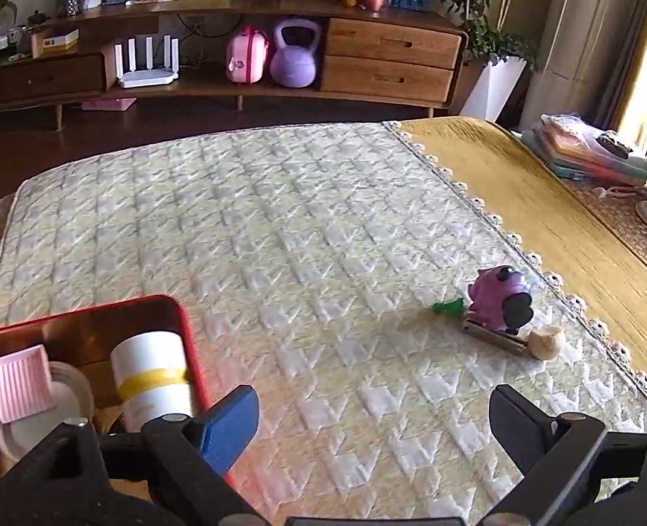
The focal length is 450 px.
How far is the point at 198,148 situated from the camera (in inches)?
20.82

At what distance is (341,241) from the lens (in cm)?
42.3

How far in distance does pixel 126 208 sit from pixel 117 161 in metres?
0.085

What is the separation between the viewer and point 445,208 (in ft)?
1.592

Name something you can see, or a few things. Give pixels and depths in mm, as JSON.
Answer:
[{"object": "pale quilted cloth", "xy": [271, 220], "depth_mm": 437}, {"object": "red tin", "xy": [48, 323], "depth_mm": 245}, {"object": "purple toy", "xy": [498, 299], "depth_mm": 322}]

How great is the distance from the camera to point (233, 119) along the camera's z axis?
1.672 m

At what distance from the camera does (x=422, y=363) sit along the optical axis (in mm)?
321

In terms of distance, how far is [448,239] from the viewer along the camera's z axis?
441 mm

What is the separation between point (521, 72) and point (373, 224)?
61.77 inches

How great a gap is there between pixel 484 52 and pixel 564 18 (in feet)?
1.296

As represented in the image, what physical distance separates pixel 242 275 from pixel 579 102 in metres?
1.719

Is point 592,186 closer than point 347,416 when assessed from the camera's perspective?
No

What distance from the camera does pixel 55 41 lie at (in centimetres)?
137.2

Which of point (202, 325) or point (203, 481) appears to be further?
point (202, 325)

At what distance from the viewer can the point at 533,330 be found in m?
0.354

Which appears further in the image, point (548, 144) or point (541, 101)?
point (541, 101)

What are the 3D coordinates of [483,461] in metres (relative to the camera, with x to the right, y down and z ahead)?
(0.102, 0.129, 0.260)

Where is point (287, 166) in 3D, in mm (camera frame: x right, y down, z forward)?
(-43, -111, 519)
